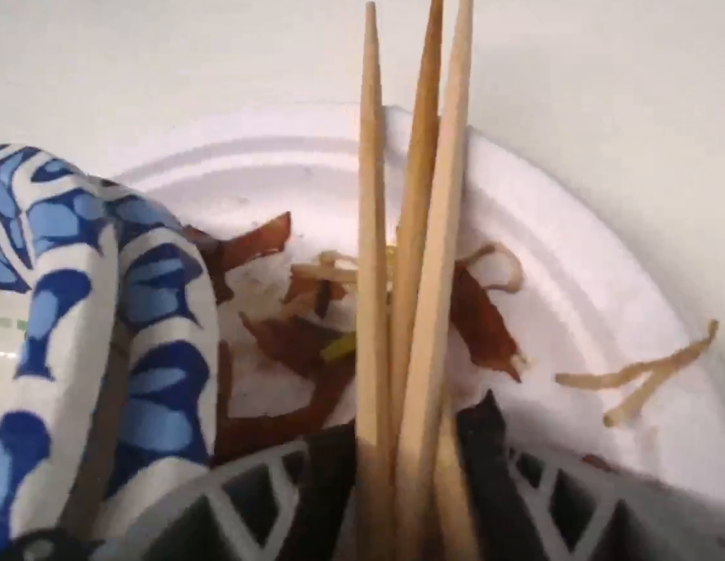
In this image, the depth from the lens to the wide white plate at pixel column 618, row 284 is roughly 12.3 cm.
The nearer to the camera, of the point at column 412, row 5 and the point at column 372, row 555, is the point at column 372, row 555.
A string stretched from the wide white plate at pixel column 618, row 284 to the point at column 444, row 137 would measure 5.1 cm.
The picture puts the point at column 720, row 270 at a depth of 13.6 cm.
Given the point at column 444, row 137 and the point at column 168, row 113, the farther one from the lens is the point at column 168, row 113.
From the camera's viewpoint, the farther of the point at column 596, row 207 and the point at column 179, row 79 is the point at column 179, row 79.
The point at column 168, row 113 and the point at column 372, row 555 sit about 22.0 cm from each other.
